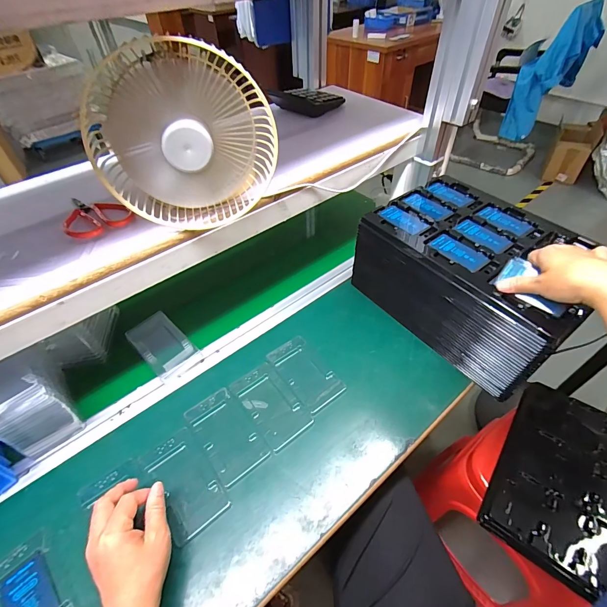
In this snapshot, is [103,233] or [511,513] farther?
[511,513]

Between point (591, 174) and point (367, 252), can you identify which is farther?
point (591, 174)

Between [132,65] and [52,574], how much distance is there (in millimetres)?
562

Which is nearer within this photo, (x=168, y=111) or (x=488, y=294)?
(x=168, y=111)

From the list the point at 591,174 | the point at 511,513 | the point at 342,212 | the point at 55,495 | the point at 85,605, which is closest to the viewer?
the point at 85,605

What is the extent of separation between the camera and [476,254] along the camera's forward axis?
505 millimetres

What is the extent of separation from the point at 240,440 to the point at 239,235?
29.8 cm

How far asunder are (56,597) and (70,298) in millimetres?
328

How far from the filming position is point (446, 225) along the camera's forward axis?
55.3cm

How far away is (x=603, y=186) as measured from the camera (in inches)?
84.03

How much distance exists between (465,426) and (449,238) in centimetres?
95.0

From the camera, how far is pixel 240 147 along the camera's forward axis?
1.404ft

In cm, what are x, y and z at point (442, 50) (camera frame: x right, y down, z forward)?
(22.7, -41.4, 55.0)

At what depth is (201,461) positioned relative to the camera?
18.19 inches

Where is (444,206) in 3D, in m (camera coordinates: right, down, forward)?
(0.249, -0.172, 0.594)

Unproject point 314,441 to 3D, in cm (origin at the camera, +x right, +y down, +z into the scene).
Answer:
(1.5, 19.7, 48.0)

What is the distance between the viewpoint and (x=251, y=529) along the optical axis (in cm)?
41.1

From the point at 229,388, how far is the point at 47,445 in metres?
0.263

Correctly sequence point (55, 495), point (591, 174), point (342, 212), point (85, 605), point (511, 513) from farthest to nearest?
1. point (591, 174)
2. point (342, 212)
3. point (511, 513)
4. point (55, 495)
5. point (85, 605)

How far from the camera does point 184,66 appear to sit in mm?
355

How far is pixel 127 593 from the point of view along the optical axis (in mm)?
317

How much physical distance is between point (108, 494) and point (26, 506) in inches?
5.90

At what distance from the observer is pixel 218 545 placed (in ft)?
1.315
